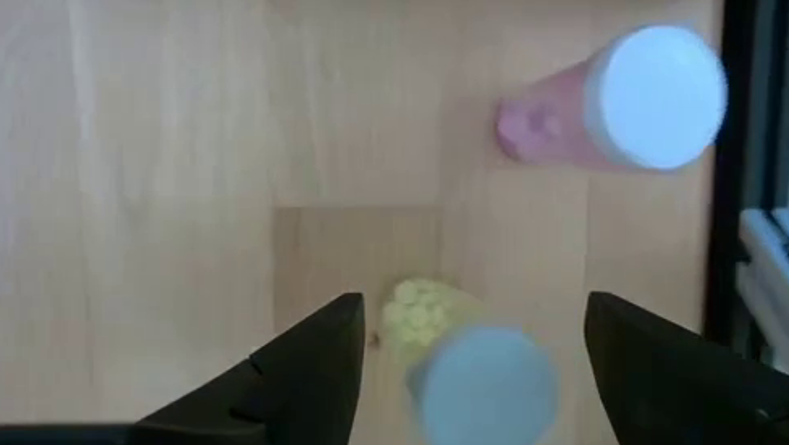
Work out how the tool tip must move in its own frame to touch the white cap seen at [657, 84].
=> 32 mm to the right / 48 mm up / 1 mm forward
